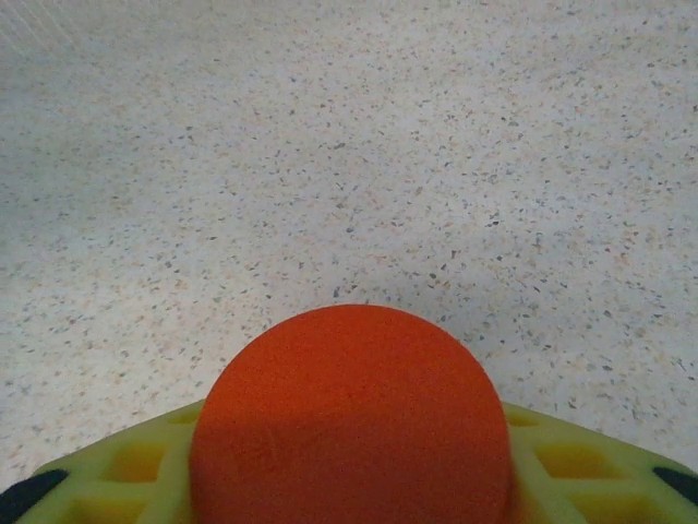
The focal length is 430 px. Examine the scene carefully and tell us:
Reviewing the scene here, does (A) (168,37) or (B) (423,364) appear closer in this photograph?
(B) (423,364)

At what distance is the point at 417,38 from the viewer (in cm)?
29.6

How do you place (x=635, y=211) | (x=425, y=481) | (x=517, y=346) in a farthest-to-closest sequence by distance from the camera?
(x=635, y=211) → (x=517, y=346) → (x=425, y=481)

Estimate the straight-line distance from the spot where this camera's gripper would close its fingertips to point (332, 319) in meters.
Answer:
0.03

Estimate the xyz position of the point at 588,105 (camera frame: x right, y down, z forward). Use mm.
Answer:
(137, -93, 244)

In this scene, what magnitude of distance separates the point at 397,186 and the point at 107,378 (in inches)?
7.07

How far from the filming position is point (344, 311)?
3.08 inches

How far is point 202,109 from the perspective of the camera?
29.5 centimetres

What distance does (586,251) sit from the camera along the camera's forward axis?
202 mm

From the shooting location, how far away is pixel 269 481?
63 millimetres

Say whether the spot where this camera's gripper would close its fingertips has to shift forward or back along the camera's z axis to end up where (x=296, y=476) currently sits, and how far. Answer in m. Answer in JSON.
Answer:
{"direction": "back", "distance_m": 0.029}

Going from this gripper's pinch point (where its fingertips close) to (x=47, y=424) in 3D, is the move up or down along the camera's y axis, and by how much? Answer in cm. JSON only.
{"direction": "down", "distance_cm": 4.1}

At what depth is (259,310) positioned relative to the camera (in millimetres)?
215

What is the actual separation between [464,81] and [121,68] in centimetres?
26.5

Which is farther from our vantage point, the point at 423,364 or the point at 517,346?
the point at 517,346

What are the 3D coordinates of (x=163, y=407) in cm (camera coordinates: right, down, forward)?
(-8.8, 6.6, 19.8)

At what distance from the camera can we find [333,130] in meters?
0.27

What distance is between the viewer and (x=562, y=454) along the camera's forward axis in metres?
0.07

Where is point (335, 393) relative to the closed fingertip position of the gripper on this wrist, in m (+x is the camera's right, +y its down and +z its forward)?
(-0.004, -0.014, -0.023)

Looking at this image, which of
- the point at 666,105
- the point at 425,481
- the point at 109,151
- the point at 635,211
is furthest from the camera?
the point at 109,151

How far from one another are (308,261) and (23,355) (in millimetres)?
159

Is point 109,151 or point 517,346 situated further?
point 109,151

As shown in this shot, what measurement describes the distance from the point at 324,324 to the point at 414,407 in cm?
2.1

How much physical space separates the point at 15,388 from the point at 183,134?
176 mm

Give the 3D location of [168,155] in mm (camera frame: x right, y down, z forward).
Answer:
(-120, -73, 279)

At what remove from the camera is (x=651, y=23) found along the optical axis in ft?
0.88

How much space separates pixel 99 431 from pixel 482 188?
22.4 cm
